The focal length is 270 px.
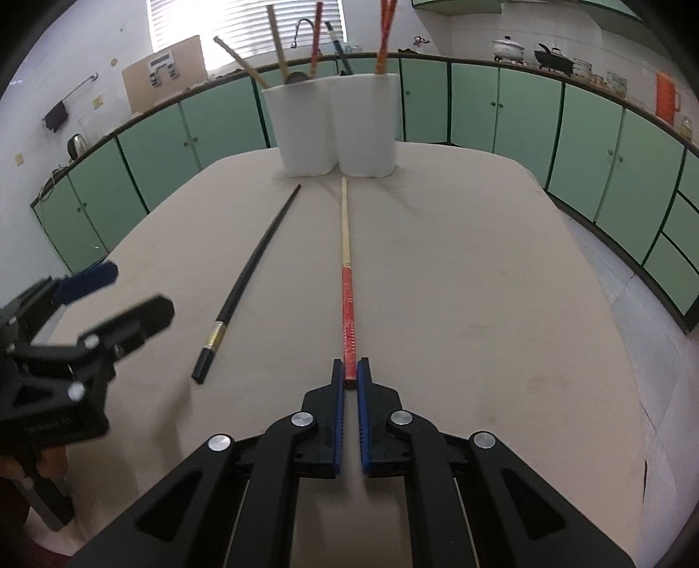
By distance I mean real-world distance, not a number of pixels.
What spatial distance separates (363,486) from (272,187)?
1.033 ft

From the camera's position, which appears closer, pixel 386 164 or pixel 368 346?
pixel 368 346

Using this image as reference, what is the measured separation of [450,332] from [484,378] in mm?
32

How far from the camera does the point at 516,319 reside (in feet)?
0.447

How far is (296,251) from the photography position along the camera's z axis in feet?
0.659

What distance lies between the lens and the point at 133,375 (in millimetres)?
135

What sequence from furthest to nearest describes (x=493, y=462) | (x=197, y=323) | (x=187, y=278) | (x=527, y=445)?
(x=187, y=278) → (x=197, y=323) → (x=527, y=445) → (x=493, y=462)

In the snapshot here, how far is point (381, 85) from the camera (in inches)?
7.79

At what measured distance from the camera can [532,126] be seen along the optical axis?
1029mm

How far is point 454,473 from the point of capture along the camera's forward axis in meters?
0.062

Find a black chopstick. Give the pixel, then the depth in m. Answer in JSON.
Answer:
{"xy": [246, 274], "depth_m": 0.186}

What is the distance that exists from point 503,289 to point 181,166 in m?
1.704

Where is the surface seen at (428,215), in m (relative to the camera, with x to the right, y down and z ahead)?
(0.069, -0.072, 0.218)

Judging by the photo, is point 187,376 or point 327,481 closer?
point 327,481

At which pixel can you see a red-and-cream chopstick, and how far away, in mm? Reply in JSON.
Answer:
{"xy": [347, 289], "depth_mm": 160}

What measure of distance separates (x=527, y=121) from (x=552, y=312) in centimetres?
165.4

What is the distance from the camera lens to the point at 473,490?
2.13 inches

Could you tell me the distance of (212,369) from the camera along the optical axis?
13.6 cm

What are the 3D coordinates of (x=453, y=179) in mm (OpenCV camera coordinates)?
(119, -135, 269)
